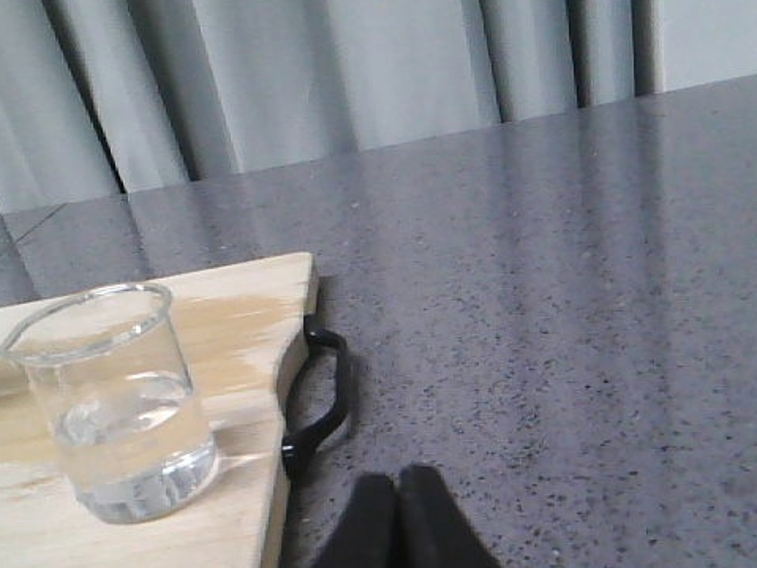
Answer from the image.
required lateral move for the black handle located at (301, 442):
left
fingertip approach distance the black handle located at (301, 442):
13.9 centimetres
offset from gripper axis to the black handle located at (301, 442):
left: 3.5 centimetres, down: 6.5 centimetres
